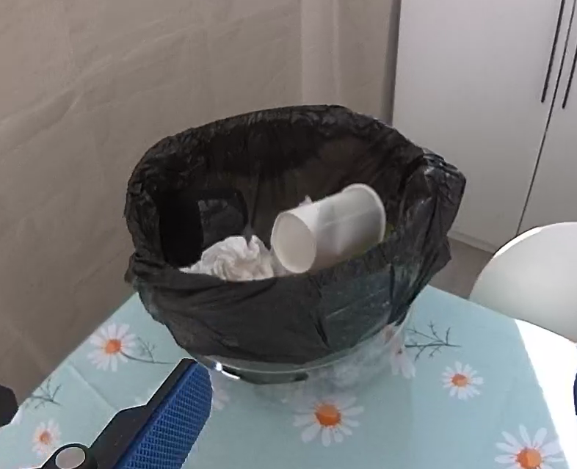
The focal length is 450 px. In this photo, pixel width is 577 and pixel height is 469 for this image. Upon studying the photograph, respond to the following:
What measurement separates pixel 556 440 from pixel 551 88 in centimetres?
104.0

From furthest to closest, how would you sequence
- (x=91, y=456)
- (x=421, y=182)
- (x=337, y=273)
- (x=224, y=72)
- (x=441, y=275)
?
(x=441, y=275) > (x=224, y=72) > (x=421, y=182) > (x=337, y=273) > (x=91, y=456)

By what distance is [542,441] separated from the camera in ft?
1.051

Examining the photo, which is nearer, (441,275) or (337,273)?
(337,273)

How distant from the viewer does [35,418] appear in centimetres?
39.0

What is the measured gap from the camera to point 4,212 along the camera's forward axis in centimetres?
53.0

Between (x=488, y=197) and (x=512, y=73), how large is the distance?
1.440 ft

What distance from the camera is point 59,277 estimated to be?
2.114 feet

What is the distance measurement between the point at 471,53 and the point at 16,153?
44.83 inches

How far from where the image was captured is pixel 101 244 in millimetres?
697

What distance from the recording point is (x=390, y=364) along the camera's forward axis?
1.341 feet

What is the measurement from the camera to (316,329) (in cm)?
27.8

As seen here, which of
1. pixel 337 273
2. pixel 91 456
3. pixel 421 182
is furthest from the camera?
pixel 421 182

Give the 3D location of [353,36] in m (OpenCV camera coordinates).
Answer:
(0.149, -0.509, 1.073)

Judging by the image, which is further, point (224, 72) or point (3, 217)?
point (224, 72)

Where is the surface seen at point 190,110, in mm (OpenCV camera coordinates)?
(-176, -212, 754)

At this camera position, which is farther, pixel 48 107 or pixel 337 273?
pixel 48 107

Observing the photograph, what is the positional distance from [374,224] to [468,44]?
0.983 m

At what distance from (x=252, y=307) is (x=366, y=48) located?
106.9 cm

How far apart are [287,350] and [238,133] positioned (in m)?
0.231

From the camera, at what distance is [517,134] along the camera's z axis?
1175 mm

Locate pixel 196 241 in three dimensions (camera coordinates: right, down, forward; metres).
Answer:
(-0.082, 0.006, 0.393)

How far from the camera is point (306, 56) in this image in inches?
37.26
